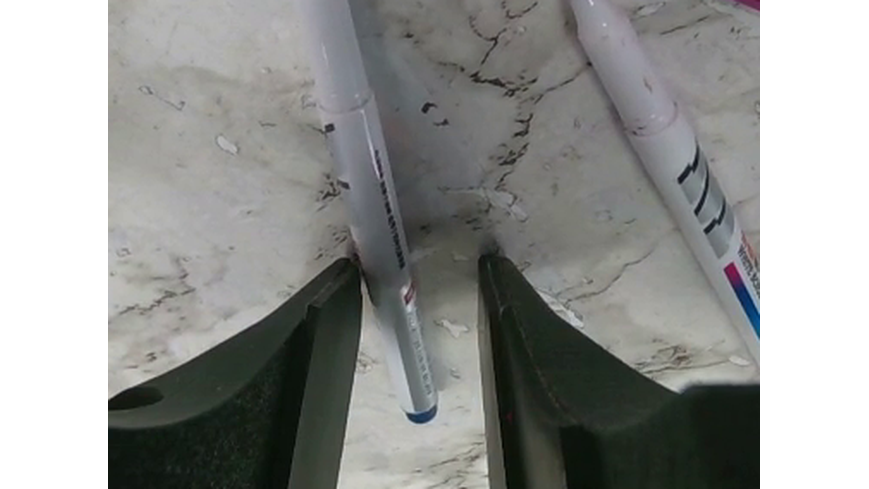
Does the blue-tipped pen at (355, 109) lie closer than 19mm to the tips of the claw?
no
